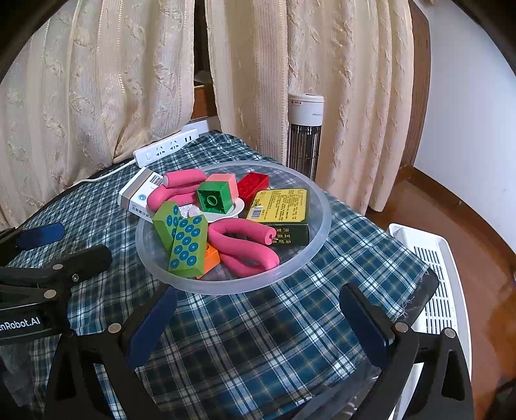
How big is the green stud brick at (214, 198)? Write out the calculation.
True span ≈ 3.8 cm
Edges: (211, 181), (218, 213)
Span in pixels = √((218 − 211)² + (213 − 181)²) = 33 px
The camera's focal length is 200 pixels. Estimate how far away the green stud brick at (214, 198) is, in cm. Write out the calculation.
Distance = focal length × true span ÷ span in pixels = 200 × 3.8 ÷ 33 = 23.0 cm
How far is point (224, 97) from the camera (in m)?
0.501
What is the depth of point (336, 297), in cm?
16.3
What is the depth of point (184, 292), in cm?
17.6
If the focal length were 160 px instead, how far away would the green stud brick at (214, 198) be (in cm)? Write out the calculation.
Distance = focal length × true span ÷ span in pixels = 160 × 3.8 ÷ 33 = 18.4 cm
